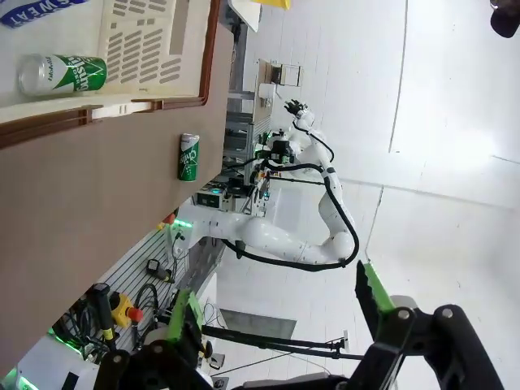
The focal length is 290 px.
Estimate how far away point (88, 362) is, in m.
0.459
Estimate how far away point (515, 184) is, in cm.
367.9
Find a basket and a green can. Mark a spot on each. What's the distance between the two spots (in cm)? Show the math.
Basket: at (137, 41), depth: about 37.3 cm
Green can: at (188, 157), depth: about 80.1 cm
Offset across the image: about 12.0 cm
Depth offset = 80.1 - 37.3 = 42.8 cm
Total distance = sqrt(offset across the image^2 + depth offset^2) = sqrt(12.0^2 + 42.8^2) = 44.5 cm
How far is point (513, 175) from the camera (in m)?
3.641
